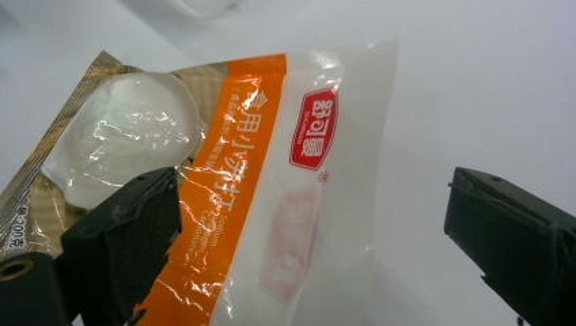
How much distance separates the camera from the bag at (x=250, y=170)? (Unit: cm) 17.6
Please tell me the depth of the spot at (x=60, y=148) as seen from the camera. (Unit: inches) 6.2
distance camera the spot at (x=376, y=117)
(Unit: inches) 7.8
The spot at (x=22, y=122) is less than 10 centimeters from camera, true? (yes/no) no
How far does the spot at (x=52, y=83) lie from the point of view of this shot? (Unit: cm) 22.4
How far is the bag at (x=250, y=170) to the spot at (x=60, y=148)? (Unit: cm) 10.3
